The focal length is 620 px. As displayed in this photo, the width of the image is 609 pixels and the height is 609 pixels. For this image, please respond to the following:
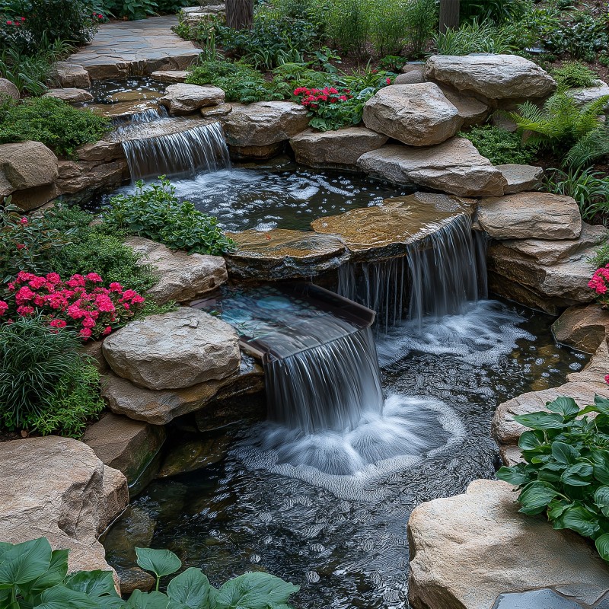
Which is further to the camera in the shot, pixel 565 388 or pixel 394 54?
pixel 394 54

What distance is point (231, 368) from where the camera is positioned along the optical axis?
5008 mm

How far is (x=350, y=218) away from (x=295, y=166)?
214cm

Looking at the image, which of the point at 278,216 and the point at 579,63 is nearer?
the point at 278,216

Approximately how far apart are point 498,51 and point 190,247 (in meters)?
6.62

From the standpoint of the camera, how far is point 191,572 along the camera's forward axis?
91.4 inches

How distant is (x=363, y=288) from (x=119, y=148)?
358 centimetres

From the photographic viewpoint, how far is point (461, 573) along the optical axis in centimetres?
319

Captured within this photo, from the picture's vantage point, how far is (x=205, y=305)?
590cm

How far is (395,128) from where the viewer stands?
323 inches

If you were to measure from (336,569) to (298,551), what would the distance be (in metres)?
0.29

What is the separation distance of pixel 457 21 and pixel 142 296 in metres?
8.01

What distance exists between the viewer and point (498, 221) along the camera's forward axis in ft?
23.8

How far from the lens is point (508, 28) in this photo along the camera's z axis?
34.6 feet

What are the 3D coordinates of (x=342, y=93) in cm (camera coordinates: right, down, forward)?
(57, -320, 942)

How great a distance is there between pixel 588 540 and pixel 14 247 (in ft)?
15.9

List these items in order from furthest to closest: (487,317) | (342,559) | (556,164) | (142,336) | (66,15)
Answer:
(66,15), (556,164), (487,317), (142,336), (342,559)

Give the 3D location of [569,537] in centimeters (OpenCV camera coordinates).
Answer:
(137, 120, 322)

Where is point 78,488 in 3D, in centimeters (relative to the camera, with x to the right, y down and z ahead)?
(-140, 114, 385)

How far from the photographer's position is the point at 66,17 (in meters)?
10.4

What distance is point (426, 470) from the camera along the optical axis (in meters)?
4.93

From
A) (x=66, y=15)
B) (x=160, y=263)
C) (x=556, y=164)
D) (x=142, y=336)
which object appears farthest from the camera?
(x=66, y=15)
